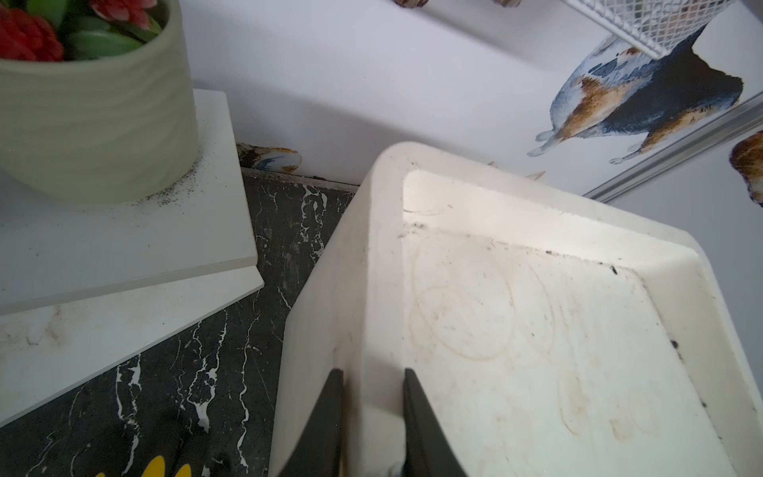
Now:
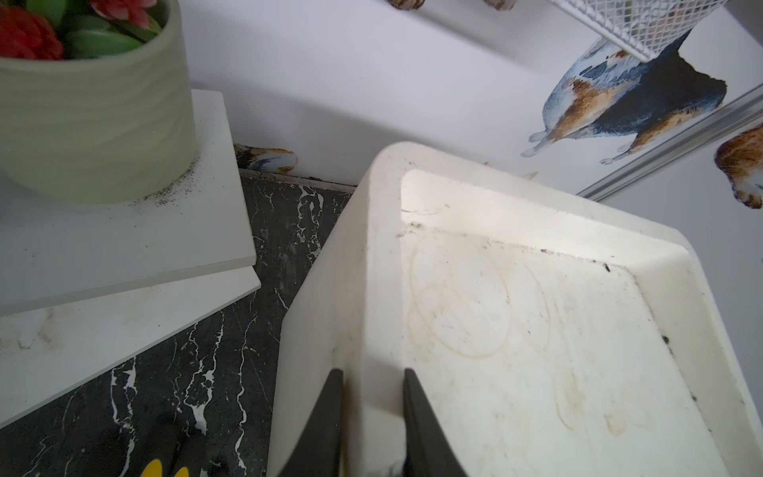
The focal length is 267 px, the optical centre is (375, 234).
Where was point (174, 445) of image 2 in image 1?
[177, 441]
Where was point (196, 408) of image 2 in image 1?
[199, 406]
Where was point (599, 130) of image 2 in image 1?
[609, 129]
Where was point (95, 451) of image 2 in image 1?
[100, 446]
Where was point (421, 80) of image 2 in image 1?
[425, 79]
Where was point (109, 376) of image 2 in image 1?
[114, 372]
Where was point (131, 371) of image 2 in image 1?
[136, 368]
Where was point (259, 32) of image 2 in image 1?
[263, 31]
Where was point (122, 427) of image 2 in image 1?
[126, 423]
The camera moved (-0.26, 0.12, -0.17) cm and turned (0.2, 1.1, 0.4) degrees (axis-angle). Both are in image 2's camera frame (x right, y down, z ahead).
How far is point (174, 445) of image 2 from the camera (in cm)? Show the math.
Same point in image 1: (177, 441)
Lens distortion: small, but non-square pixels can throw off triangulation
Depth ≈ 23.1 cm
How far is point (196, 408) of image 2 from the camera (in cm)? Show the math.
Same point in image 1: (199, 406)
Lens distortion: small, but non-square pixels can throw off triangulation
Depth ≈ 25.6 cm
